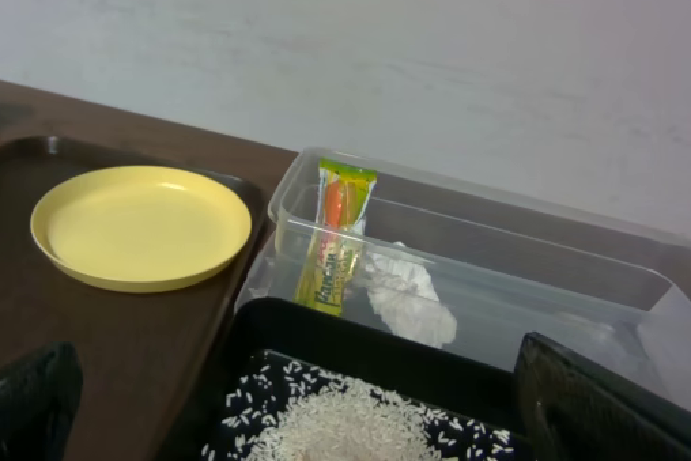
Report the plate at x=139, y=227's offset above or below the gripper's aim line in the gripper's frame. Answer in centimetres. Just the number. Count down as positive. 10.7
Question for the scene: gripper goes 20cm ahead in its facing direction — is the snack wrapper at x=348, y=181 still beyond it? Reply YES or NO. YES
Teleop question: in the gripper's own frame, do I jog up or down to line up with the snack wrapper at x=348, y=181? down
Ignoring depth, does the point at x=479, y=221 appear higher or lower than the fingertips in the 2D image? higher
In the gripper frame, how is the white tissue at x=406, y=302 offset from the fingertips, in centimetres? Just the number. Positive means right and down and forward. (8.6, 12.5, 20.0)
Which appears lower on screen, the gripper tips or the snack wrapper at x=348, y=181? the gripper tips
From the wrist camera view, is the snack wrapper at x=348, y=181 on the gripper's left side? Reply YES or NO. NO
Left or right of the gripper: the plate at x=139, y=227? left
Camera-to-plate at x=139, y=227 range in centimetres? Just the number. 40.2
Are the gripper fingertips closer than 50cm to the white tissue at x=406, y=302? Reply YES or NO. YES
